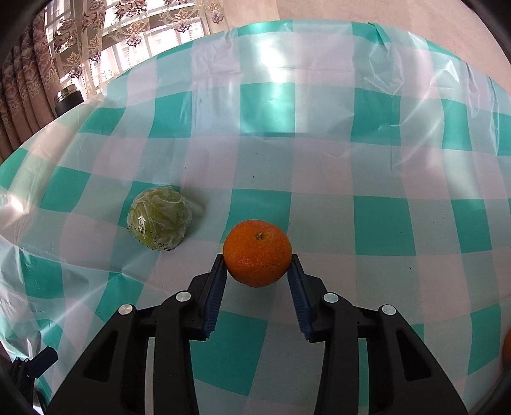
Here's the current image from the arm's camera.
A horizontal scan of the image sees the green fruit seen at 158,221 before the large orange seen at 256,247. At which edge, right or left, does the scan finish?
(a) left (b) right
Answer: b
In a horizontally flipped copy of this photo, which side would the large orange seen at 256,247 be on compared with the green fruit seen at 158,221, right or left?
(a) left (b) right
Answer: a
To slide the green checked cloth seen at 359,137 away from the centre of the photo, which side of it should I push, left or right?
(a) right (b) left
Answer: b
